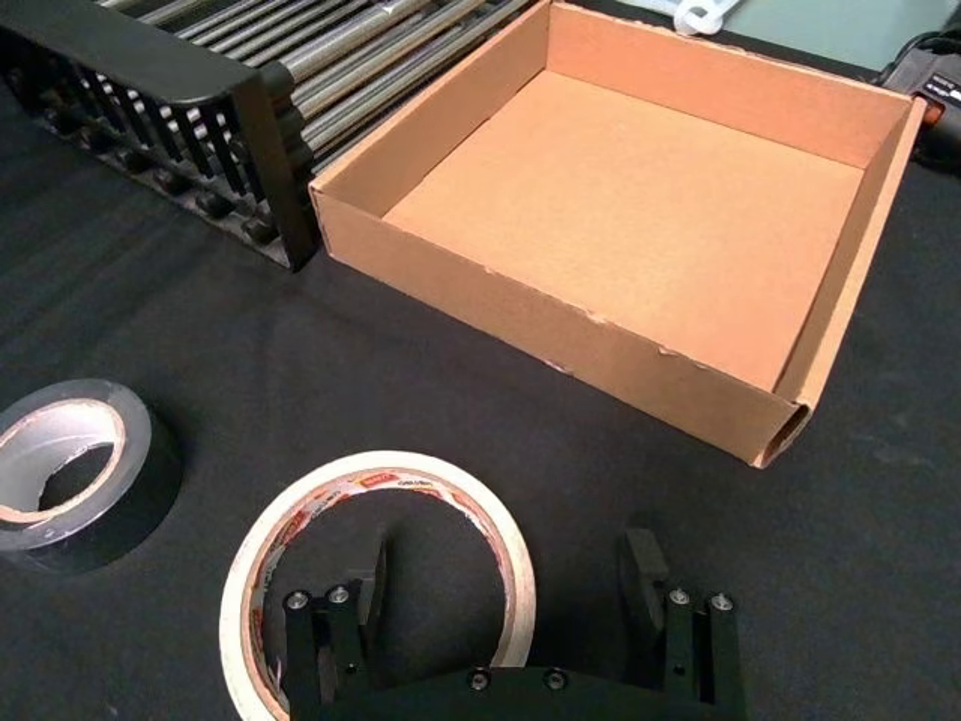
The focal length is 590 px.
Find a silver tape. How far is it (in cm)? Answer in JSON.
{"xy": [68, 419], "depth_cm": 20.0}
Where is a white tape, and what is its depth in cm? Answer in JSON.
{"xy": [358, 473], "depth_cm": 19.7}
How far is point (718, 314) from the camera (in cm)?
24.4
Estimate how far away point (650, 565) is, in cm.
16.4
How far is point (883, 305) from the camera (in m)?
0.246
